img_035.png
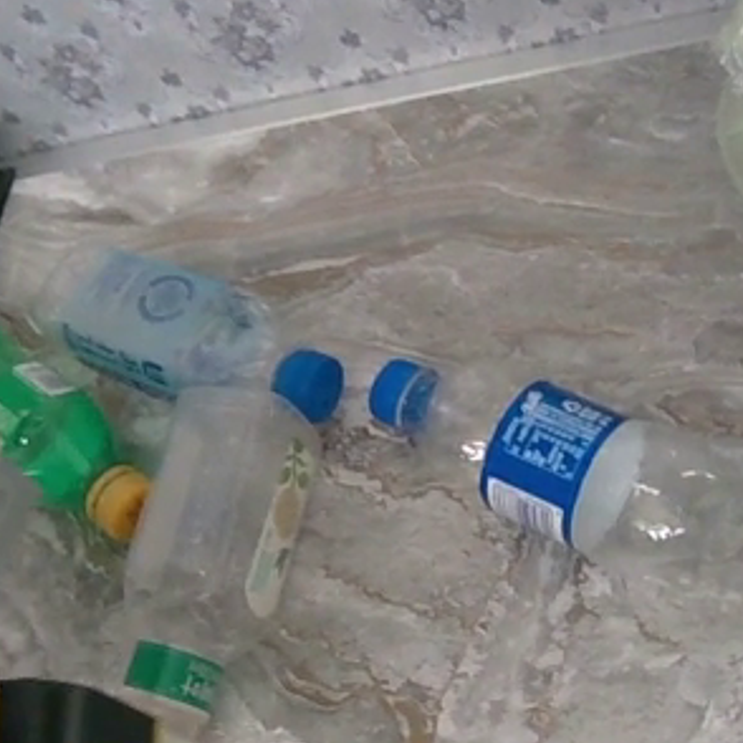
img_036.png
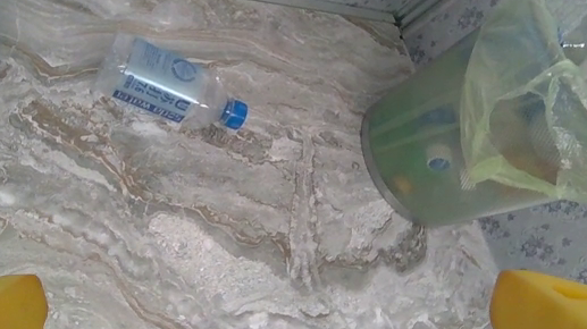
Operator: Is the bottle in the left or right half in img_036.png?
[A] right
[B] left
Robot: B
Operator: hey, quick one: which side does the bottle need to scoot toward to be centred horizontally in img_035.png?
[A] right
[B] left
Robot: B
